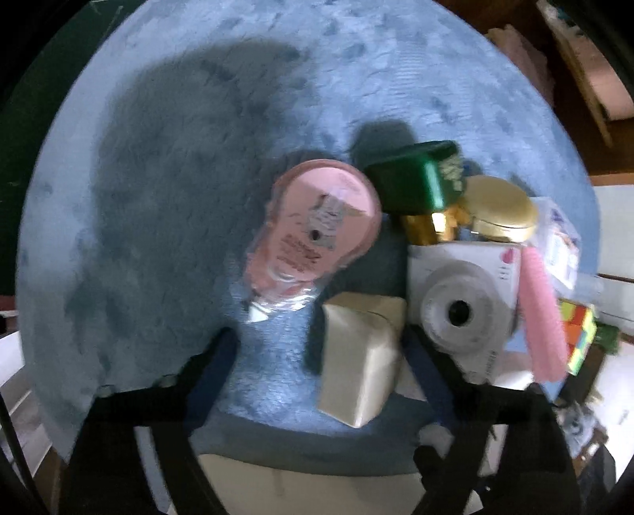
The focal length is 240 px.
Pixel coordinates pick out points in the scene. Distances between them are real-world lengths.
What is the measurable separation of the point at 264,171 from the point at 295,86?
0.158 ft

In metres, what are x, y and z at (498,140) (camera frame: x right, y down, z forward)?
(0.127, -0.088, 0.120)

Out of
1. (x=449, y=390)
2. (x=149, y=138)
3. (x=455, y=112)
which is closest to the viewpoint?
(x=449, y=390)

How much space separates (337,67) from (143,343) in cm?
17.5

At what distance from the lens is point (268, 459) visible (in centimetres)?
11.4

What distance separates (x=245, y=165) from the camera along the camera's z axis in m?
0.097

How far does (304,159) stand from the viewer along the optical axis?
10.1 cm

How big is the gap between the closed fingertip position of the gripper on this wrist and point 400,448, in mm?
113

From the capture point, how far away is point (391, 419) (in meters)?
0.125

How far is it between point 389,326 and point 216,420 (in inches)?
4.17

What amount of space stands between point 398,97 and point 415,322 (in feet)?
0.382

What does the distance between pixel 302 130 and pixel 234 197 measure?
0.142 feet

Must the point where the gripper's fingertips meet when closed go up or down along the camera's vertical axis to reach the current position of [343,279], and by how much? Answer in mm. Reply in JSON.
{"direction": "up", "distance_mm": 28}

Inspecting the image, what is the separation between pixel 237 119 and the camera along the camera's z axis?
93mm

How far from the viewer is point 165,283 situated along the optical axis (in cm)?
9.6

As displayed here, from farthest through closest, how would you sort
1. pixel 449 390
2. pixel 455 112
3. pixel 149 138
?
pixel 455 112 > pixel 149 138 > pixel 449 390

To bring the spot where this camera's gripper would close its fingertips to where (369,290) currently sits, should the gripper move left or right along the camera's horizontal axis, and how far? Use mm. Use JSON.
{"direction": "right", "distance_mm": 24}

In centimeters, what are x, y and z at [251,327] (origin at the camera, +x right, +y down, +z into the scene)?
(-3.0, 2.8, 10.5)

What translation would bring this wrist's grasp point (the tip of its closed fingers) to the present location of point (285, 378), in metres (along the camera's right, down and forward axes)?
(-0.015, 0.021, -0.020)

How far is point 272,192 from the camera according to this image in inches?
3.92

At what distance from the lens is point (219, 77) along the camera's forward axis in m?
0.088

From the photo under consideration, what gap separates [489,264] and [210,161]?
4.97 inches

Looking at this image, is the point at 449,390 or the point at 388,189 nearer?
the point at 449,390

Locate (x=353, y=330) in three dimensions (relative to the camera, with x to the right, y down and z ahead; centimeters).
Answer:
(1.3, 2.5, 8.9)

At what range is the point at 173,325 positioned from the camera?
0.323 ft

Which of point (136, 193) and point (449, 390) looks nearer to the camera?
point (449, 390)

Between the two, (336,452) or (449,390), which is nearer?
(449,390)
